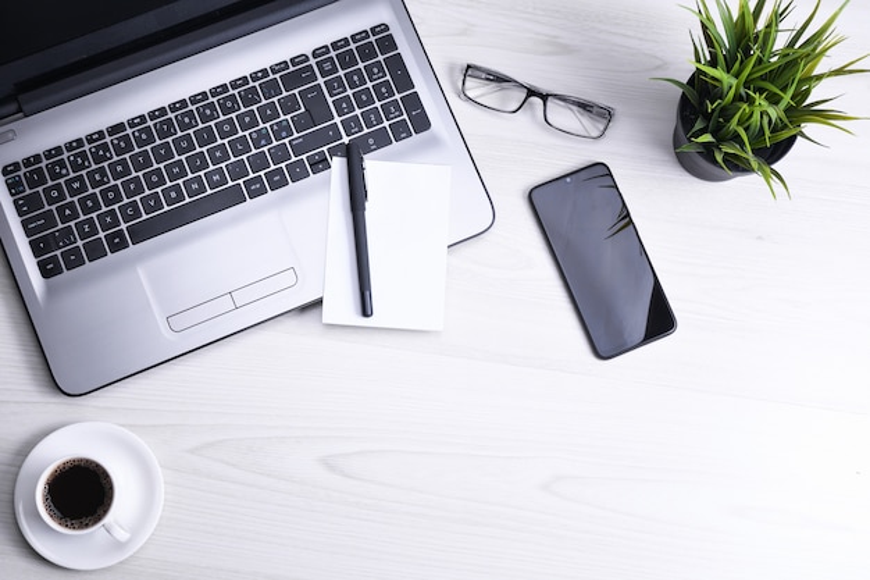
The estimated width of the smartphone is 7.3 cm.
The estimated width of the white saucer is 12.2 cm.
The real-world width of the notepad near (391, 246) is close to 10.1 cm.
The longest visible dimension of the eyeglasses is 13.1 cm.
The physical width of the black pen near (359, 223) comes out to 0.9 cm.
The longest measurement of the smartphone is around 15.8 cm.
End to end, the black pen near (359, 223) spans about 14.3 cm.
